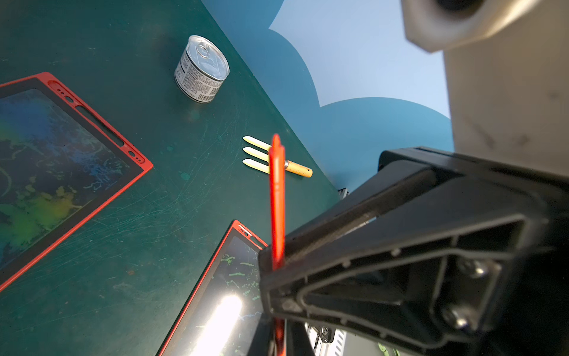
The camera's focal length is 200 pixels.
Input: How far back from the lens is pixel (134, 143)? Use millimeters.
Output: 271 millimeters.
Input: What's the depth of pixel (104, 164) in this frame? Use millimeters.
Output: 242 millimeters.
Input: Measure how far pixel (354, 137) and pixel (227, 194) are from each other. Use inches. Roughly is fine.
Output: 15 inches.
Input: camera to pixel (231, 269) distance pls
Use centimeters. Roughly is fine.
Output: 31 centimeters.
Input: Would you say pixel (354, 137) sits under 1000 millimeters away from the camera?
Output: Yep.
